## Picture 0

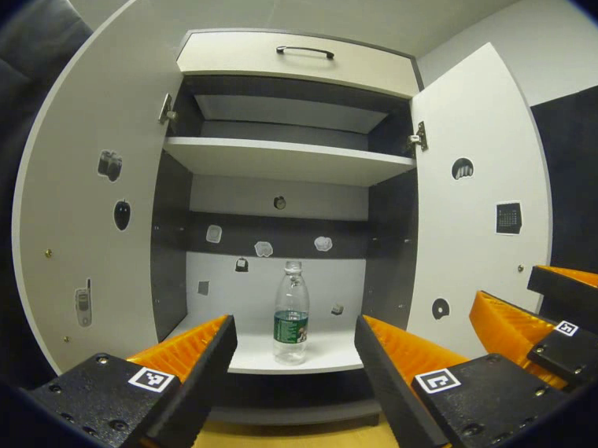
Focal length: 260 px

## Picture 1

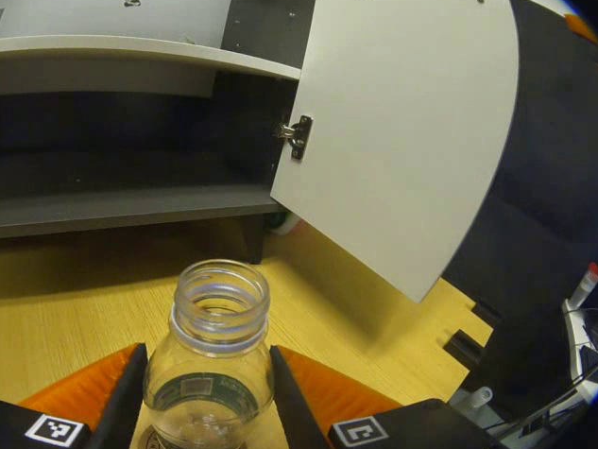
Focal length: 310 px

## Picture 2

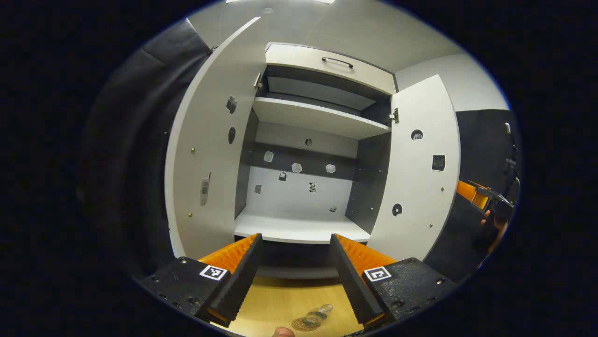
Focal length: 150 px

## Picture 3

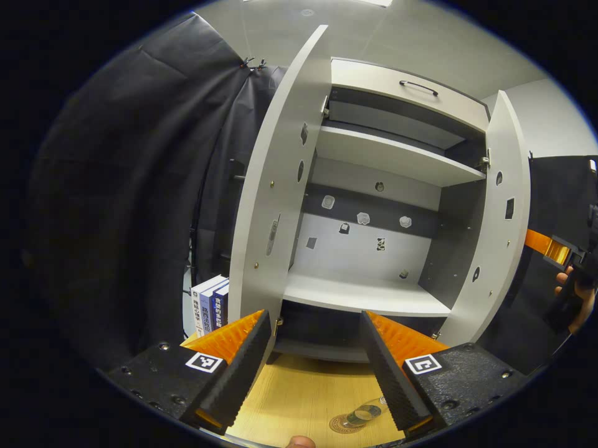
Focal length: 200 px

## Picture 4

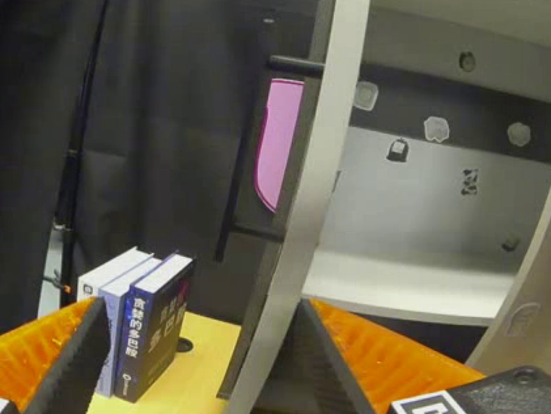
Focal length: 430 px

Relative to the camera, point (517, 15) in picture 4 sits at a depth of 46.6 centimeters.
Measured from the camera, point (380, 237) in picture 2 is 35.3 centimeters away.
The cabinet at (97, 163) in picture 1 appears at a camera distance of 32.9 centimeters.
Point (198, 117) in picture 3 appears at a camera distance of 50.5 centimeters.
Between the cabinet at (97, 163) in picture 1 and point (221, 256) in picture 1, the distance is 23.2 centimeters.
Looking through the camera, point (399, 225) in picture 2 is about 30.0 centimeters away.
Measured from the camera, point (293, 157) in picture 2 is 64.6 centimeters away.
